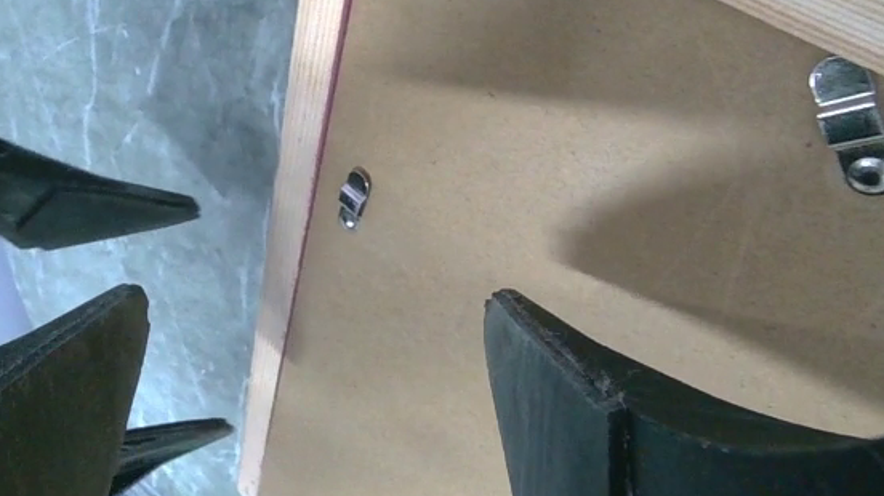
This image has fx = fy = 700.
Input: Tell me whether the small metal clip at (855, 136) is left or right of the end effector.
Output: Right.
